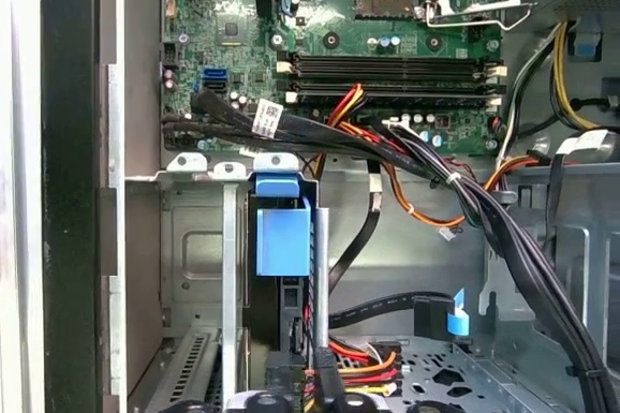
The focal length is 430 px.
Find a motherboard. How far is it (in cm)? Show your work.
Location: (288, 18)
Edge pixels: (161, 43), (500, 43)
Size in the image = 500 - 161 = 339 px
Actual size ~ 24.1 cm
Depth = focal length * actual size / size in the image = 430 * 24.1 / 339 = 30.6 cm
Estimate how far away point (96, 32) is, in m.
0.147
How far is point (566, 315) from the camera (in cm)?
20.2
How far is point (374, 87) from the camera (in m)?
0.299
